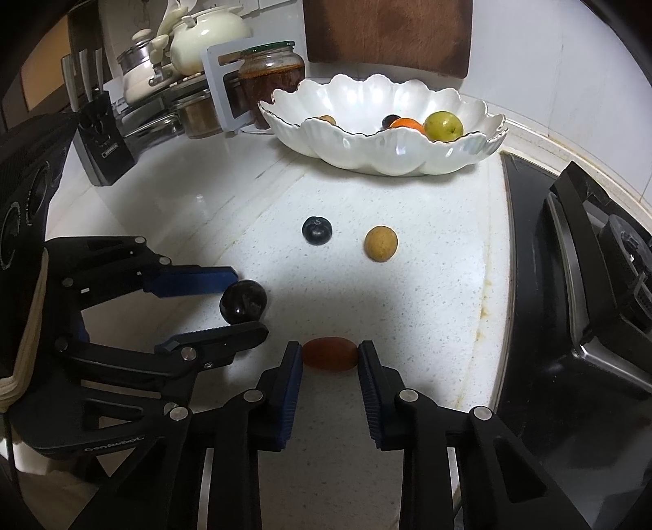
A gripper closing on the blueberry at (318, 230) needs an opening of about 0.022 meters.
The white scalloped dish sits 0.170 meters from the camera.
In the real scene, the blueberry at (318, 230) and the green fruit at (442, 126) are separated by 0.194 meters, point to point.
